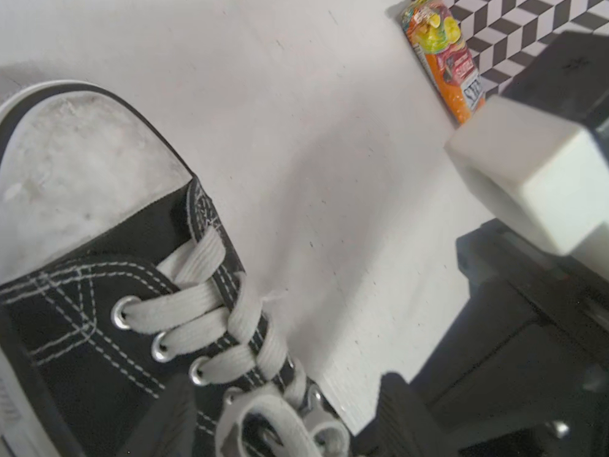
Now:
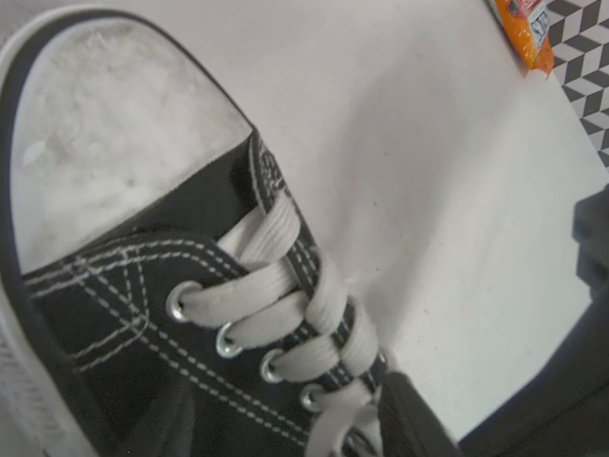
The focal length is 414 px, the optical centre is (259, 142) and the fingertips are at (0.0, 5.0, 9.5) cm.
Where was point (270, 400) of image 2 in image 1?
[198, 401]
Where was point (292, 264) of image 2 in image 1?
[217, 284]
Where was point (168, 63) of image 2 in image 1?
[124, 125]
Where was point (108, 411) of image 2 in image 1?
[59, 401]
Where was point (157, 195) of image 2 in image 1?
[108, 226]
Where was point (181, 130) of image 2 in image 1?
[131, 177]
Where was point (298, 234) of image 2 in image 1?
[222, 260]
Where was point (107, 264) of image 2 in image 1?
[65, 279]
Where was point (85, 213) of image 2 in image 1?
[50, 238]
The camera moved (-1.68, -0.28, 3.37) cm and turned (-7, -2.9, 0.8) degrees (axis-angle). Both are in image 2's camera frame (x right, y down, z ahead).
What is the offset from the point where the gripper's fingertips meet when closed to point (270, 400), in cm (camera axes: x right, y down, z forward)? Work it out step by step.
Match in image 1: (198, 401)
Lens distortion: small
Without the rotation = (198, 401) rotated by (7, 2.9, -0.8) degrees = (226, 335)
Shift in y = 335 − 400 = -65 px
Pixels from centre = 335 − 142 = 193 px
Depth = (focal length × move down − pixels from centre × move ahead) / shift = (414 × (-0.28) − 193 × 3.37) / (-65) = (-115.92 − 650.41) / (-65) = -766.33 / (-65) = 11.8 cm
Right of the camera ≈ 0.3 cm
Down from the camera ≈ 6.9 cm
Offset = (right, down, depth) − fingertips = (0.3, 6.9, 11.8) − (0.0, 5.0, 9.5) = (0.3, 1.9, 2.3) cm
If I closed now, would that point be between the fingertips? no
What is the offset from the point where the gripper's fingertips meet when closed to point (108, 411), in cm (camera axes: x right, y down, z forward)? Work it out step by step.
Match in image 1: (59, 401)
Lens distortion: small
Without the rotation = (59, 401) rotated by (7, 2.9, -0.8) degrees = (99, 333)
Shift in y = 333 − 411 = -78 px
Pixels from centre = 333 − 142 = 191 px
Depth = (focal length × move down − pixels from centre × move ahead) / shift = (414 × (-0.28) − 191 × 3.37) / (-78) = (-115.92 − 643.67) / (-78) = -759.59 / (-78) = 9.7 cm
Right of the camera ≈ -3.6 cm
Down from the camera ≈ 6.0 cm
Offset = (right, down, depth) − fingertips = (-3.6, 6.0, 9.7) − (0.0, 5.0, 9.5) = (-3.6, 1.0, 0.2) cm
If I closed now, would that point be between the fingertips? maybe
